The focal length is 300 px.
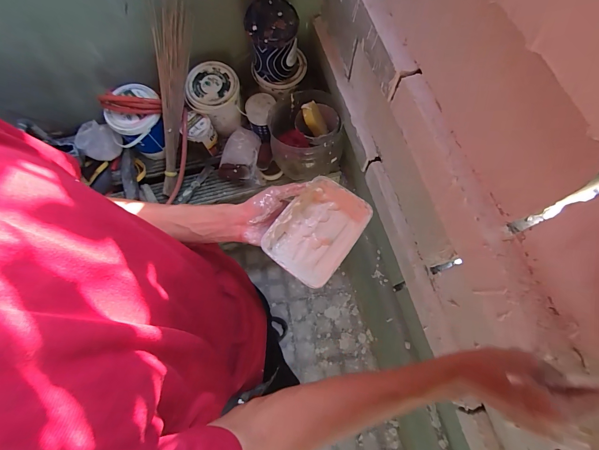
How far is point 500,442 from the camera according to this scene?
0.548m

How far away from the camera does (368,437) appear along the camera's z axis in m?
1.230

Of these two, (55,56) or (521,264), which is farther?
(55,56)

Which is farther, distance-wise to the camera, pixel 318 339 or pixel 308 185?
pixel 318 339

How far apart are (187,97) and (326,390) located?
3.128 feet

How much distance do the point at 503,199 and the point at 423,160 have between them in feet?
0.489

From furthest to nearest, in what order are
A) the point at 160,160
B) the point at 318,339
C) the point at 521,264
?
the point at 318,339 → the point at 160,160 → the point at 521,264

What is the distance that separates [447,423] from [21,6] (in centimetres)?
156.7

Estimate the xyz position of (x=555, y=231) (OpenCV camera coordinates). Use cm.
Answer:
(31.8, 0.8, 36.6)

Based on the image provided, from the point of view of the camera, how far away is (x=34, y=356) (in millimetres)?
162

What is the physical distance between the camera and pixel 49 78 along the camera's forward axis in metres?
0.894

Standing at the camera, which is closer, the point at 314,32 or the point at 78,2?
the point at 78,2

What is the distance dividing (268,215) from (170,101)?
27.00 inches

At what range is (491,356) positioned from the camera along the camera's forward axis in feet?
1.050

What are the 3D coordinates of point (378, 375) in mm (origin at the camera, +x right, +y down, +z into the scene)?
(94, 178, 351)

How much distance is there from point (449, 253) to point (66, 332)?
1.976ft

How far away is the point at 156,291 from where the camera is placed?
1.004ft

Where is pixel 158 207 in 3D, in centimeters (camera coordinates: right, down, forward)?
(-20.6, -2.6, 43.2)

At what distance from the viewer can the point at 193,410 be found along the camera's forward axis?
34.6 centimetres

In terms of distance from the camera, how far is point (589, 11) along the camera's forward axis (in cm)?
24.4

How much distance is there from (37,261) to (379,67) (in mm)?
634

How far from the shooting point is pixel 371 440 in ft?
4.012

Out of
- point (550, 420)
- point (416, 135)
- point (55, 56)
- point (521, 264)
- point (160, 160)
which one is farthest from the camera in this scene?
point (160, 160)
